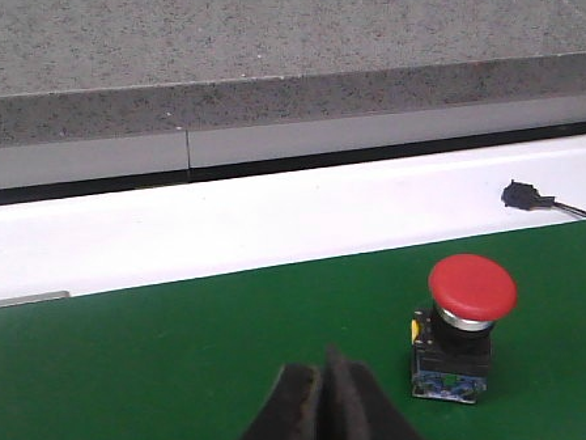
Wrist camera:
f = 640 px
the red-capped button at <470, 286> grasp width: 4 centimeters
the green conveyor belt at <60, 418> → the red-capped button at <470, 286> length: 20 centimeters
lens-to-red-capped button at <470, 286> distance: 28 centimeters
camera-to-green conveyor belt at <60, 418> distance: 31 centimeters
